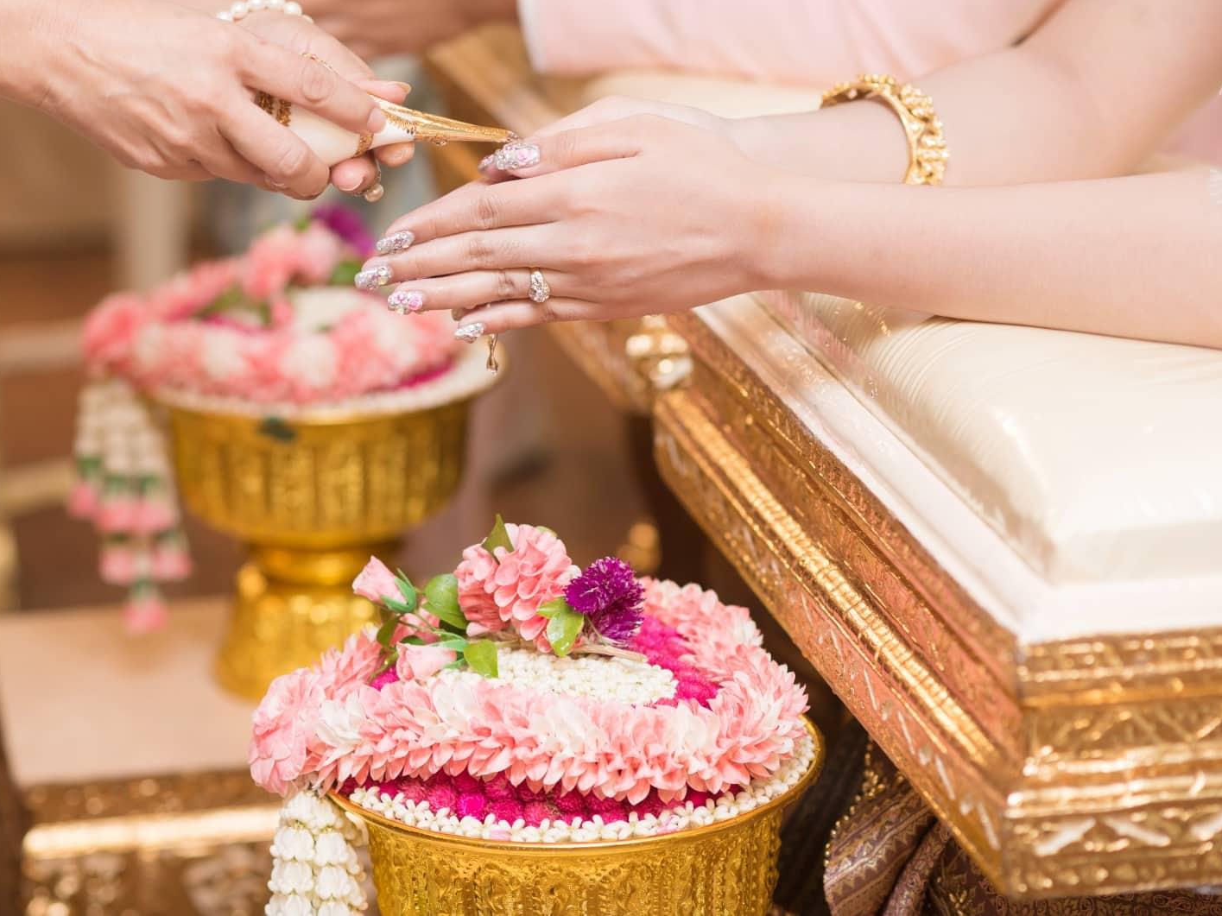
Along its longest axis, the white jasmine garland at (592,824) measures 0.2 metres.
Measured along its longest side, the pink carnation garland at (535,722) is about 0.2 metres.
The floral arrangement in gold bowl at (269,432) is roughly 0.2 metres across.
